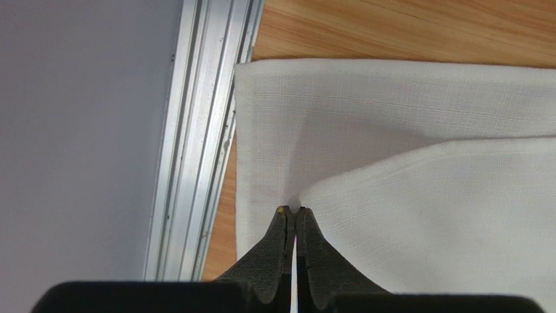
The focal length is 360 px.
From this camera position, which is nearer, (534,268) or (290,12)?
(290,12)

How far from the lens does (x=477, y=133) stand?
20.7cm

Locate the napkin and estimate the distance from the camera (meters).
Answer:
(478,217), 0.226 meters

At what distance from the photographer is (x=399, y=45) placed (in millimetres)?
189

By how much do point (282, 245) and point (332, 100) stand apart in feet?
0.430

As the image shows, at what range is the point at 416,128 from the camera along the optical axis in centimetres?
21.1

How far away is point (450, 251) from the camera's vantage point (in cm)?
23.7

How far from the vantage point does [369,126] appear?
21.5cm

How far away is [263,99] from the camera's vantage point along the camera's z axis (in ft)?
0.724

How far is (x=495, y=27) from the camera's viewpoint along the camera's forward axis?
0.587 ft

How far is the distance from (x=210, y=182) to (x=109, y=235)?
9.5 centimetres

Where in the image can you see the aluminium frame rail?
(205, 93)

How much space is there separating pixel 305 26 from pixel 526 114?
0.136 metres

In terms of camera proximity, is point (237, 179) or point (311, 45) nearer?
point (311, 45)

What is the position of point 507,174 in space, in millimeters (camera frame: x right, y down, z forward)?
(143, 11, 213)

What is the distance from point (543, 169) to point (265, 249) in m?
0.202

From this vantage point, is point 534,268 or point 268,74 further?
point 534,268

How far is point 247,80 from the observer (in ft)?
0.690

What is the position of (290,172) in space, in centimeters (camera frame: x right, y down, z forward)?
(0.9, 1.1, 23.8)
